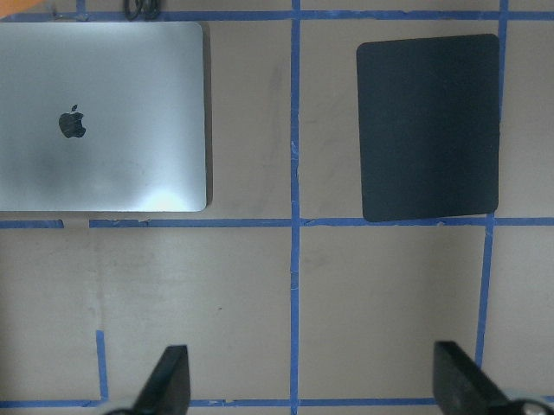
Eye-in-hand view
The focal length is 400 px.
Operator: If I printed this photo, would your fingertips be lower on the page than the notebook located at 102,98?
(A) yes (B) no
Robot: A
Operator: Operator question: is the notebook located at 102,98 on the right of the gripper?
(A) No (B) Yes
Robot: A
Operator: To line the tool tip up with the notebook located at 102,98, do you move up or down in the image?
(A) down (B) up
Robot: B
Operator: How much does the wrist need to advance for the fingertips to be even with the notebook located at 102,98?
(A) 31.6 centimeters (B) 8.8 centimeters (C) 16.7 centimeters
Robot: A
